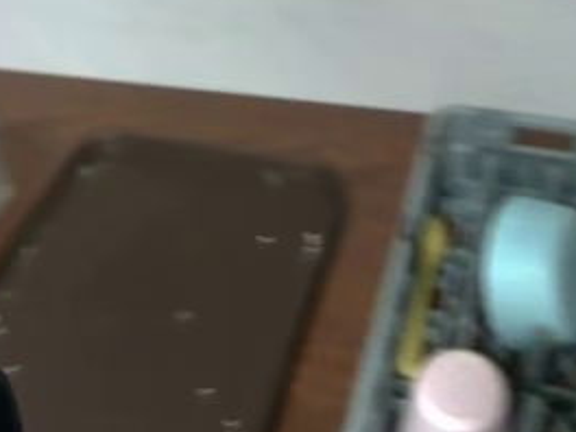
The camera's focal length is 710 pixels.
camera to the point at (129, 380) distance pls
In m, please. Number only.
0.60
Work out how far the point at (391, 70) is from the camera's viewpoint. In m, please. Number only.
0.74
what is distance of the point at (18, 151) to the camera
In m, please. Number only.
0.80
Compute the depth of the point at (188, 228) in camera coordinates. In m, please. Number only.
0.70
Depth of the point at (326, 413) from the viewer in m? Number only.
0.56
Which object, the point at (474, 409) or the point at (94, 60), has more distance to the camera?
point at (94, 60)
Kindly provide the distance between the point at (18, 151) and the point at (94, 60). In m, please. Number only.
0.14
